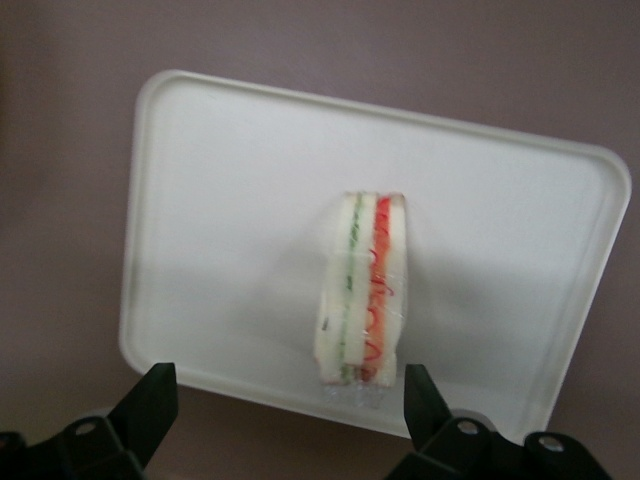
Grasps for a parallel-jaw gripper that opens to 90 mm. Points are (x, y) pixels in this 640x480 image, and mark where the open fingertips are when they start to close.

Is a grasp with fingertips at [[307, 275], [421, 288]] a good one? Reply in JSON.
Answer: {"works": true}

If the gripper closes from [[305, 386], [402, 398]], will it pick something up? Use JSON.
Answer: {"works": false, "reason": "misses"}

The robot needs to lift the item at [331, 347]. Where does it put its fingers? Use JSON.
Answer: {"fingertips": [[310, 286], [416, 297]]}

